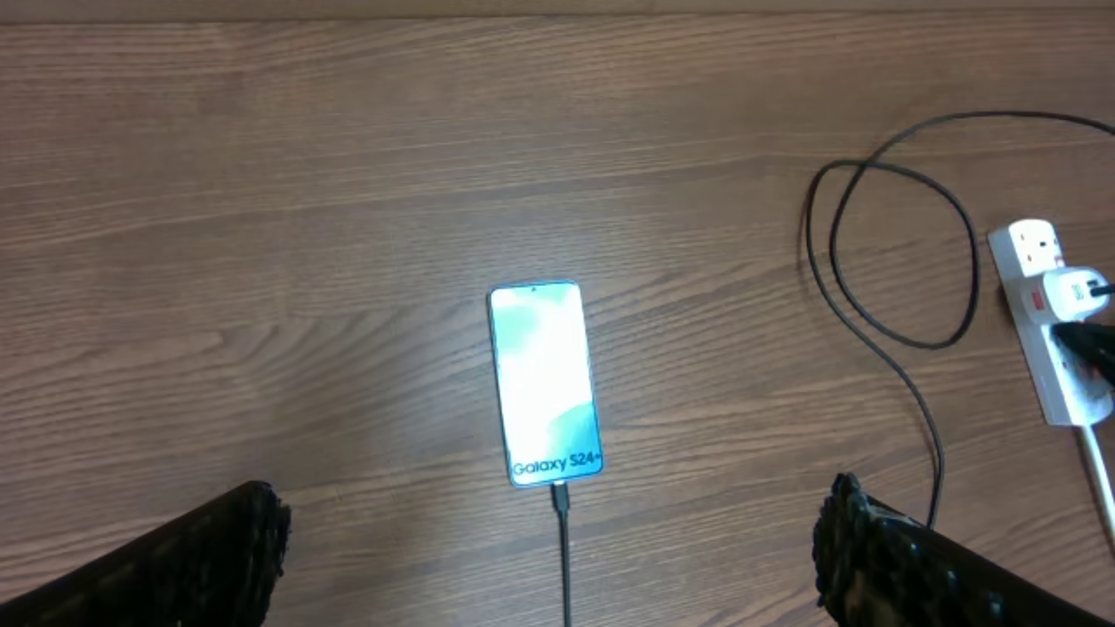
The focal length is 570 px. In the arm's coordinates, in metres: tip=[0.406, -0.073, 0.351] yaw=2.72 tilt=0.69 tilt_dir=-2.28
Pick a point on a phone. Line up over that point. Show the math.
Phone: at (540, 338)
Going straight down, the gripper lands at: (450, 448)
Offset right in the picture: about 0.067 m
Offset up in the picture: about 0.088 m
Picture right, in the arm's axes = (cos(yaw), sin(yaw)) = (cos(2.72), sin(2.72)) = (-0.912, 0.409)
Picture up, in the arm's axes = (-sin(yaw), cos(yaw)) = (-0.409, -0.912)
Move = offset right * picture right + offset up * picture up = 0.067 * (-0.912, 0.409) + 0.088 * (-0.409, -0.912) = (-0.097, -0.053) m
Target = tip + move = (0.406, -0.073) + (-0.097, -0.053) = (0.309, -0.126) m
Distance to move = sqrt((-0.097)^2 + (-0.053)^2) = 0.111 m
Already lined up (within 0.02 m)? 0.111 >= 0.02, so no
